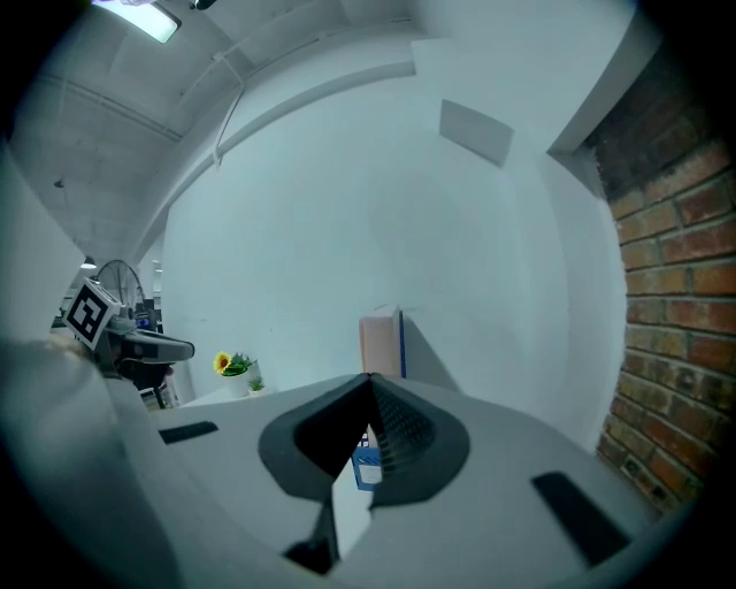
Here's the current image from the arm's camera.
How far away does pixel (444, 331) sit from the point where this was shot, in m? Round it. Roughly 0.43 metres.
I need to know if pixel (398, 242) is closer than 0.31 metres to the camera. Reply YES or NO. NO
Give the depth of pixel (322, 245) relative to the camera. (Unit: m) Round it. Approximately 0.53 metres.
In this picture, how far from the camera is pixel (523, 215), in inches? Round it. 14 inches.
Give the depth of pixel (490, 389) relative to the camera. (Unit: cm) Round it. Depth: 39 centimetres.
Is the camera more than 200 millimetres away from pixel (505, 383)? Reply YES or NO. YES
